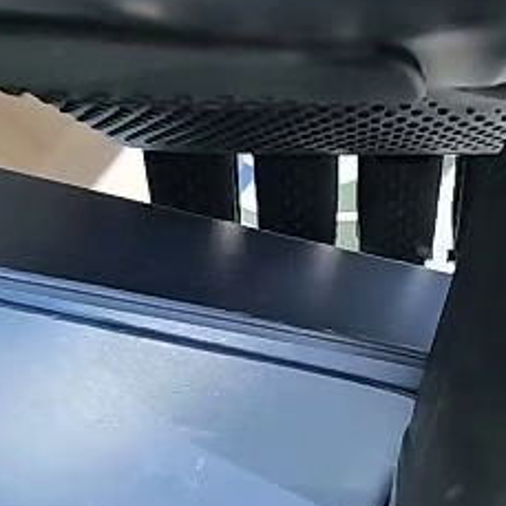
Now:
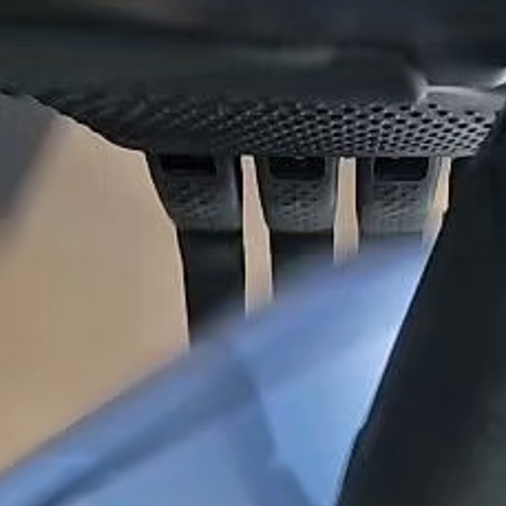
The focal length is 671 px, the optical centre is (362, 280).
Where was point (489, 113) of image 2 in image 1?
on the gripper
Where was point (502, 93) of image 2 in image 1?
on the gripper
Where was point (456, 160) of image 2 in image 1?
on the gripper
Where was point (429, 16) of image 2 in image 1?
on the gripper
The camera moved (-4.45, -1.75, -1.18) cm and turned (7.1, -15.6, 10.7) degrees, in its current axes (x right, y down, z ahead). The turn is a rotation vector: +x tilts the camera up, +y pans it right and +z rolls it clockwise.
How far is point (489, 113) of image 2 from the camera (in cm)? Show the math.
In image 1: it moves with the camera, so can't triangulate
Depth by eye ≈ 8.7 cm
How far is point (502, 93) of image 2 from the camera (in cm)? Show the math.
In image 1: it moves with the camera, so can't triangulate
Depth by eye ≈ 7.6 cm
